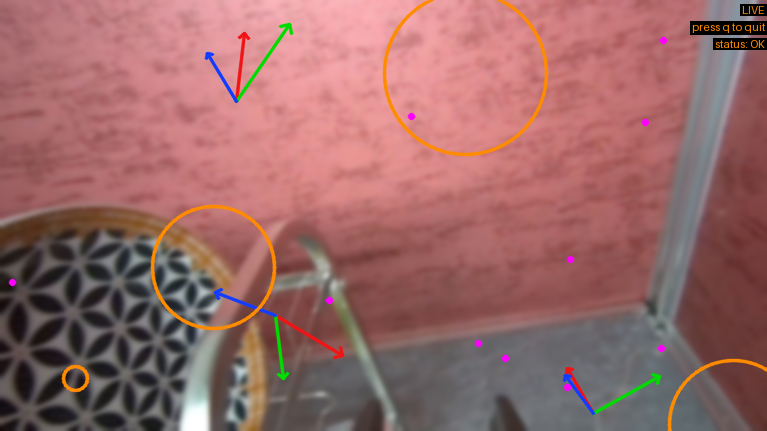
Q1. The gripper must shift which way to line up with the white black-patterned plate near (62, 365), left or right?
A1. Left

